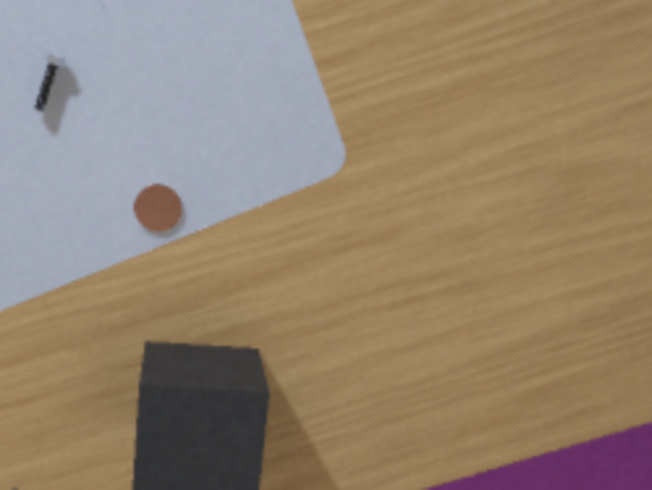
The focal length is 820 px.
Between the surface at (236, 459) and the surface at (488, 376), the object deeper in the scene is the surface at (488, 376).
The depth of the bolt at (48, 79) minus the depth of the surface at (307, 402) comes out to -58mm.
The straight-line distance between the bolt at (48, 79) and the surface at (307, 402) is 190mm.
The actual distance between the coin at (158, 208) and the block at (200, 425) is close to 98mm.
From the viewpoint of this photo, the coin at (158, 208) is 362mm away.
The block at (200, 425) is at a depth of 333mm.
